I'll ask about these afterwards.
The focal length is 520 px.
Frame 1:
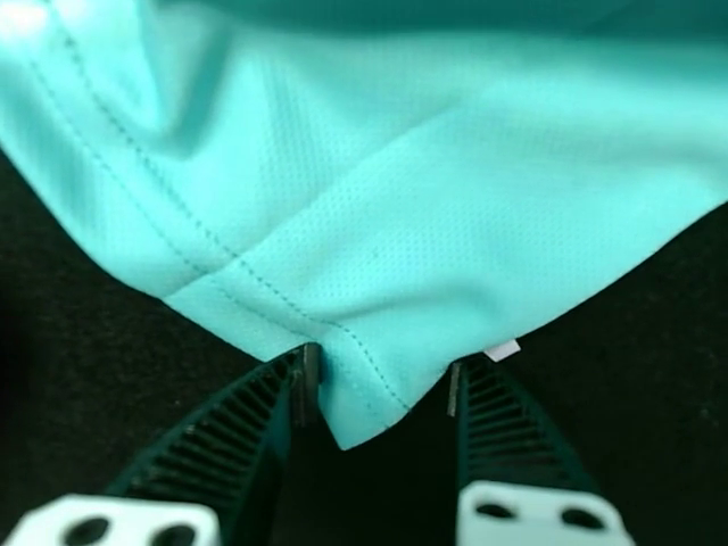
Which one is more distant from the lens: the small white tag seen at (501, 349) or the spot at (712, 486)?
the spot at (712, 486)
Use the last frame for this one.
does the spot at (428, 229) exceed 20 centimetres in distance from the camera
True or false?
false
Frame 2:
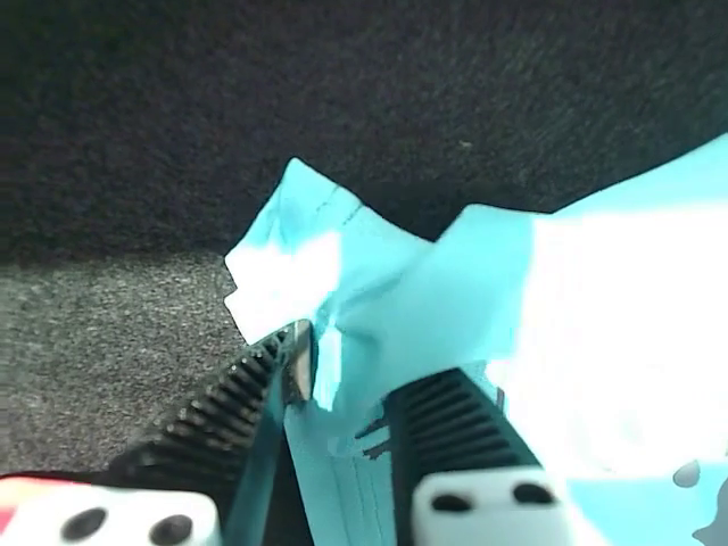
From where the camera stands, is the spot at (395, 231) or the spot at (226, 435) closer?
the spot at (226, 435)
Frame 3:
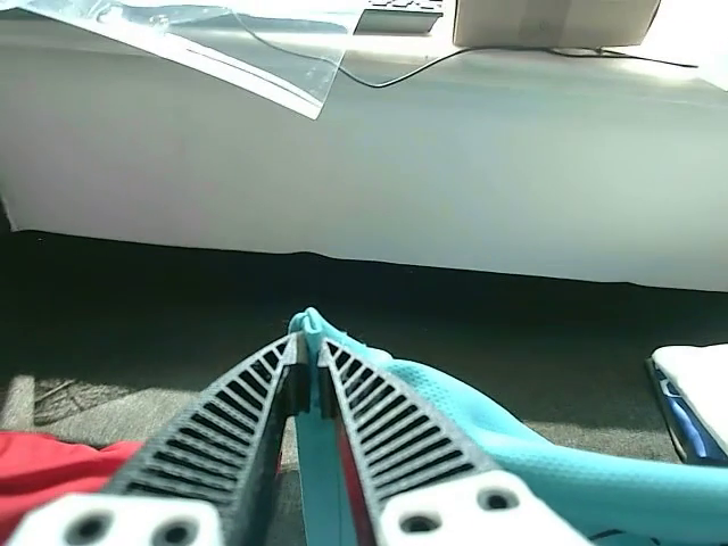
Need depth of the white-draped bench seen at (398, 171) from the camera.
57.1 centimetres
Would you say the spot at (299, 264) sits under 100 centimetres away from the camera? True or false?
true
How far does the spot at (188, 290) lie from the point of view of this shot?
64.9 centimetres
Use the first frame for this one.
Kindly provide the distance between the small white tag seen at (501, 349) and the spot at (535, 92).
5.8 centimetres
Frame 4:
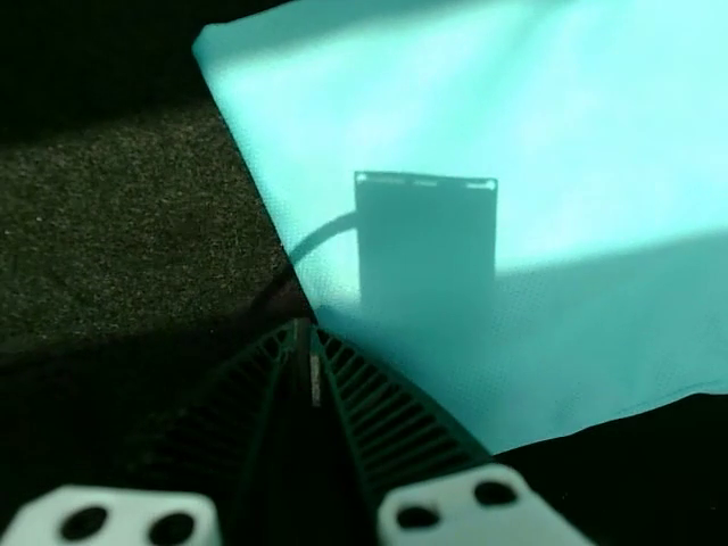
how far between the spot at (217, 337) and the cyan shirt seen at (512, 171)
11.1 centimetres
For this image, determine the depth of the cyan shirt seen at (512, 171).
14.7 centimetres
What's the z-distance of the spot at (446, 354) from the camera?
16.2 centimetres
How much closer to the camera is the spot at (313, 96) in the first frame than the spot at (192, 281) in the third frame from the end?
2.3 centimetres
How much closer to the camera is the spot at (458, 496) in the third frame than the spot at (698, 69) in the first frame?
2.5 centimetres
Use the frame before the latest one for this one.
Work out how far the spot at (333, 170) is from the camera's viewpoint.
58.2 centimetres
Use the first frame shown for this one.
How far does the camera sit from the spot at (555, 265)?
11.1 centimetres
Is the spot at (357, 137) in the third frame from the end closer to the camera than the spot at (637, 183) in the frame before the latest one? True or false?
true
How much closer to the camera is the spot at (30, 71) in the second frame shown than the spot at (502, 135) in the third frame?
41.9 centimetres
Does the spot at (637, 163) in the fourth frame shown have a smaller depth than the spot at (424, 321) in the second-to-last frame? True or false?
true
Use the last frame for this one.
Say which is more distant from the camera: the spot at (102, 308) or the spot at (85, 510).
the spot at (102, 308)
